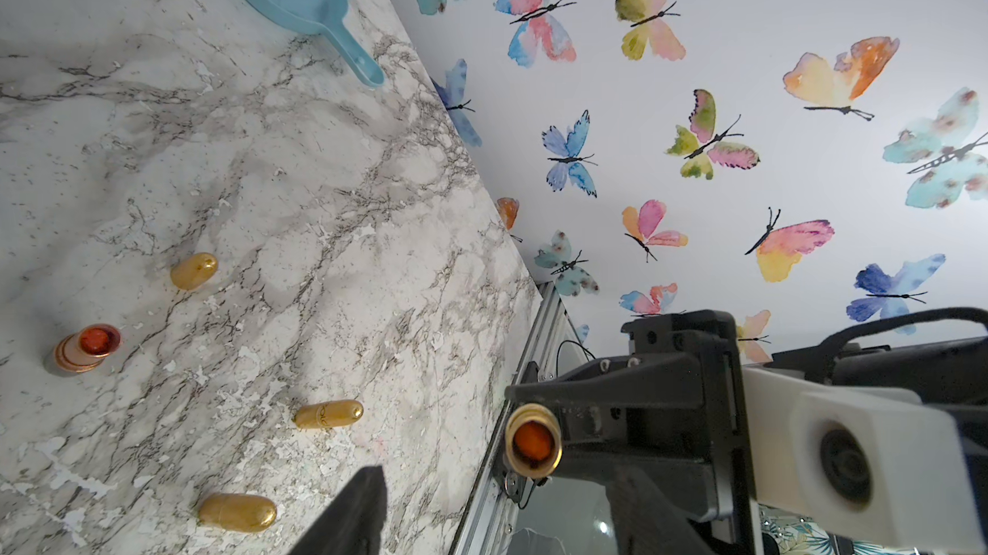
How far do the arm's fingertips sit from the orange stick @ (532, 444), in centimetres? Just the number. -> 3.3
